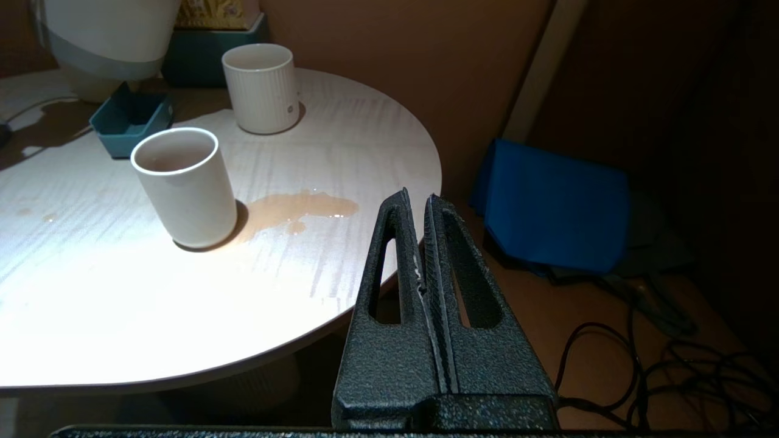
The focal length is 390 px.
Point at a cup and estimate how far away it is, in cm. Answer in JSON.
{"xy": [274, 96], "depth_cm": 51.6}
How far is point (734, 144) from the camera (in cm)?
64.0
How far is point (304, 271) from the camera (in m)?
0.374
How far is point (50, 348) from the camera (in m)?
0.307
